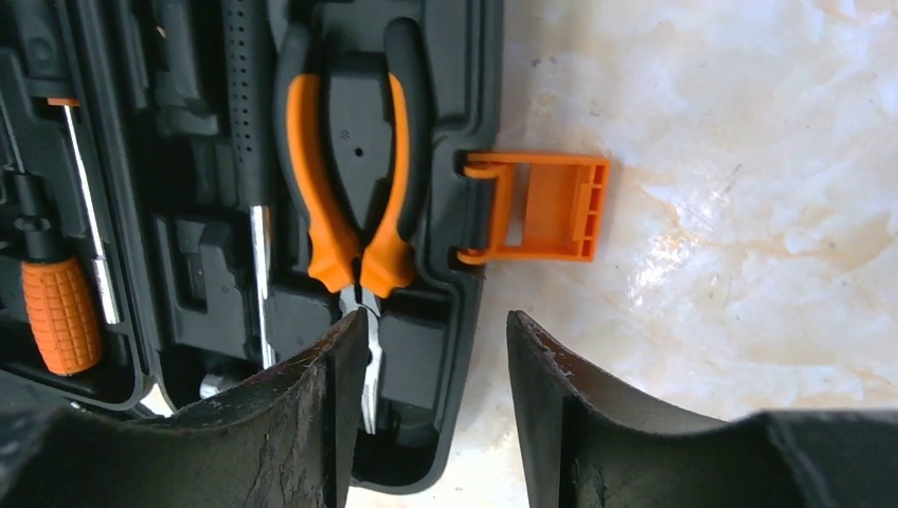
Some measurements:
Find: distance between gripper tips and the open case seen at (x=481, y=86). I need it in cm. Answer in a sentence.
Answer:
The gap between the jaw tips and the open case seen at (x=481, y=86) is about 7.3 cm.
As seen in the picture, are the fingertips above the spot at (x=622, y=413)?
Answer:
Yes.
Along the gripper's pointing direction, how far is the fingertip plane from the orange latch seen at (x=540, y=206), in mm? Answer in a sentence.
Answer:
In the pointing direction, the distance still to close between the jaws and the orange latch seen at (x=540, y=206) is 38 mm.
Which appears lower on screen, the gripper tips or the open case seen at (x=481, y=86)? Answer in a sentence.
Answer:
The gripper tips are lower in the image.
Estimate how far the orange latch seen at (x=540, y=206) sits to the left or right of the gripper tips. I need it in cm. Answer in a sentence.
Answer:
The arm's lateral step to align the jaws with the orange latch seen at (x=540, y=206) is 3.7 cm right.
